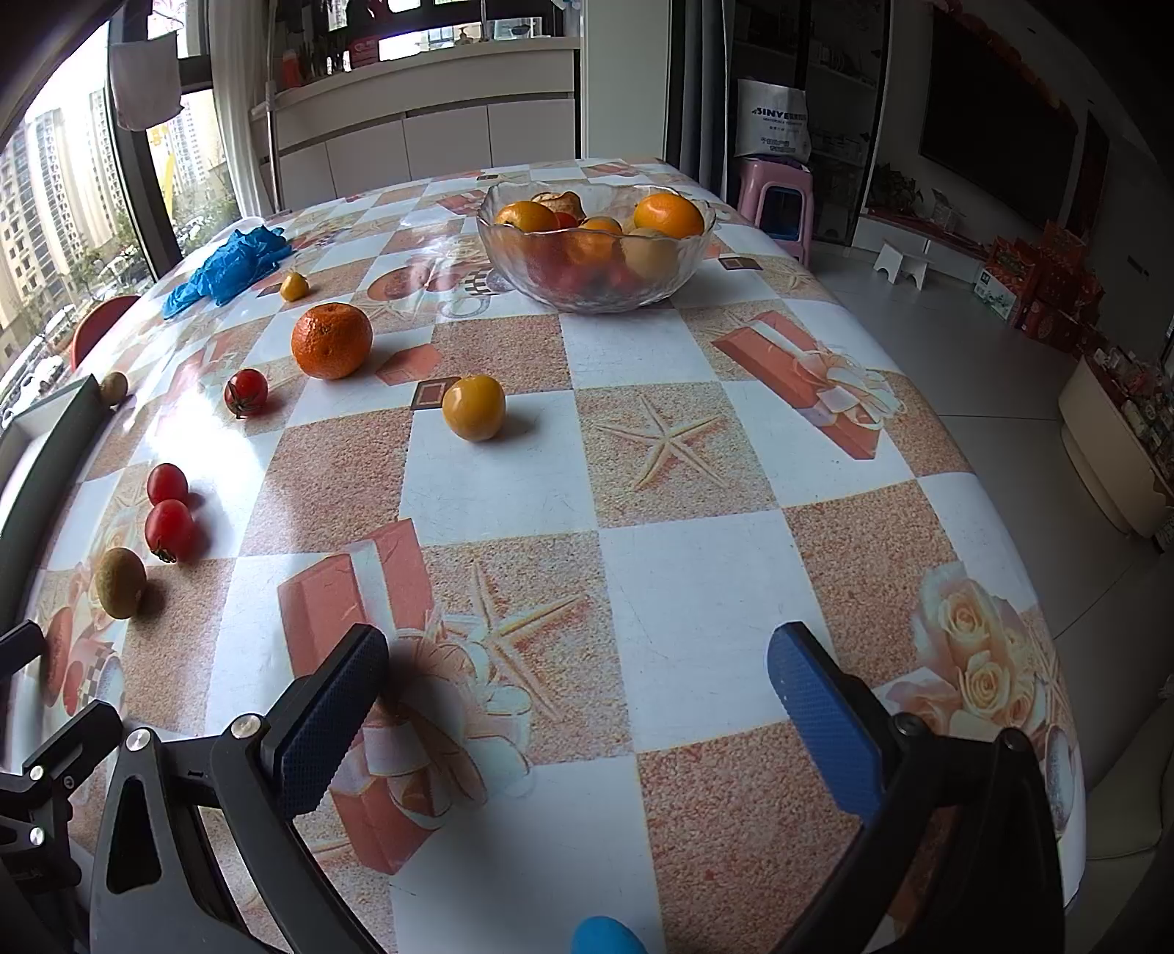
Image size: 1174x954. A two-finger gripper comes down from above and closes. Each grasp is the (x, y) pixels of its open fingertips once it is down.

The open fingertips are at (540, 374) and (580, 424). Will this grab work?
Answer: No

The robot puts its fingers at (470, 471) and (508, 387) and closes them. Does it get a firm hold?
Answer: Yes

